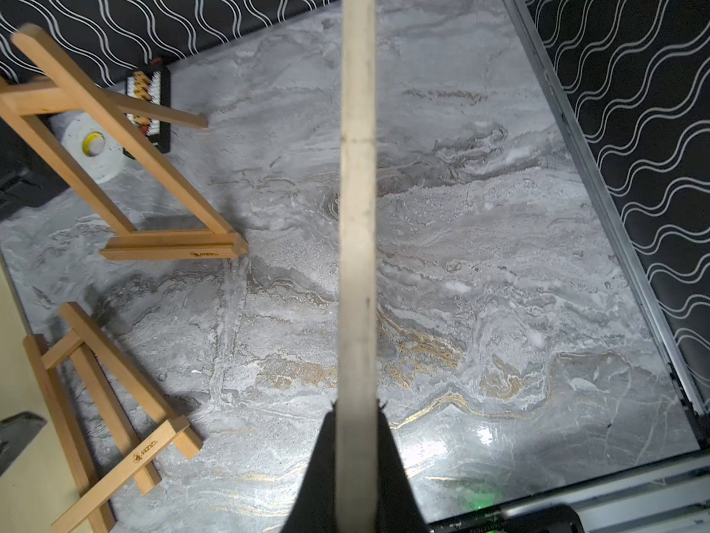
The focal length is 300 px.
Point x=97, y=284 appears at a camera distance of 18.4 in.
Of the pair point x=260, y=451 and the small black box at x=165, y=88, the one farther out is the small black box at x=165, y=88.
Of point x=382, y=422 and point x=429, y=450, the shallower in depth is point x=382, y=422.
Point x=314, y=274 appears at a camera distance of 16.9 in.
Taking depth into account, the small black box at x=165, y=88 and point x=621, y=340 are 29.8 in apart.
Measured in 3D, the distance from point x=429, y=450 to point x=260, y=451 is 8.7 in.
